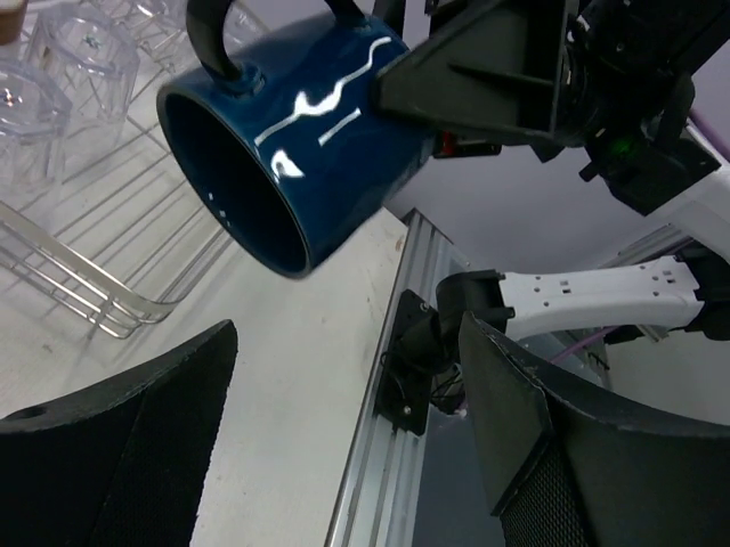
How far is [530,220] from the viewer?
29.57 inches

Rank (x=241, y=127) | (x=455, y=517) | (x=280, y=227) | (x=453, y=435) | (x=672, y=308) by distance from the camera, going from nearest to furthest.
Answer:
(x=241, y=127) < (x=280, y=227) < (x=672, y=308) < (x=455, y=517) < (x=453, y=435)

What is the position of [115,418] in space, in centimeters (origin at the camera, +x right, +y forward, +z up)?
(-4.5, 7.7, -2.5)

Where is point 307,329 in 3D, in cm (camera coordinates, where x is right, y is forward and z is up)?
(-7.1, 48.7, -5.8)

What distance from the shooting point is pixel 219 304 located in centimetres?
42.9

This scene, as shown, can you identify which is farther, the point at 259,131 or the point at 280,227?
the point at 280,227

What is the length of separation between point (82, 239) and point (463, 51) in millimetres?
344

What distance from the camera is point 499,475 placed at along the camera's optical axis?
0.109 m

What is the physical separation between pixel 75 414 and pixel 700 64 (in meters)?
0.332

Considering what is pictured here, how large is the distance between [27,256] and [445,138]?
31.9 cm

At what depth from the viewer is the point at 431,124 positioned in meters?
0.181

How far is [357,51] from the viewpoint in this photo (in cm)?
16.6

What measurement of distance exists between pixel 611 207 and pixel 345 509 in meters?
0.603

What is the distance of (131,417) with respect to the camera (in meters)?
0.082

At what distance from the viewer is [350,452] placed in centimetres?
44.5

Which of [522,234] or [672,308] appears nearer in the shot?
[672,308]

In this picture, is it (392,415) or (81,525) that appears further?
(392,415)

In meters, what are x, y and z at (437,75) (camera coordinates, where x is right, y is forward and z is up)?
(0.026, 0.175, 0.080)

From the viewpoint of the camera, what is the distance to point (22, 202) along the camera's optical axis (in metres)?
0.324

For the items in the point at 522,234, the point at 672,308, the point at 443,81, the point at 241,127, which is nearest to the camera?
the point at 241,127

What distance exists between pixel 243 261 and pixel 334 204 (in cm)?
33.3

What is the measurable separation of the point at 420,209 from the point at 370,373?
36.2 centimetres

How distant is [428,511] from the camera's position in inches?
18.39
